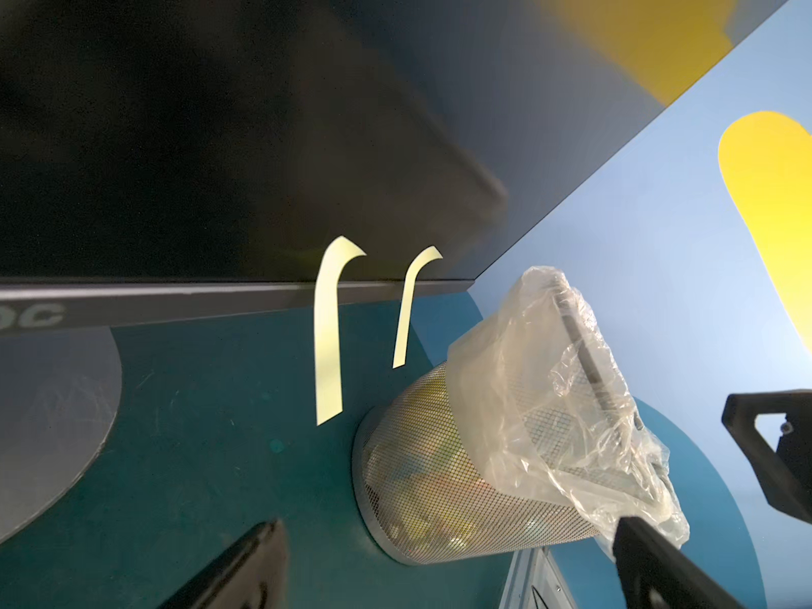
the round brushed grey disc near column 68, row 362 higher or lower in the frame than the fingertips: higher
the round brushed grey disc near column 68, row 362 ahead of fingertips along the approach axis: 11.5 cm
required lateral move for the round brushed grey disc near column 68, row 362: left
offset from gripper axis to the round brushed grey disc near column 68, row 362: left 23.8 cm; down 2.6 cm
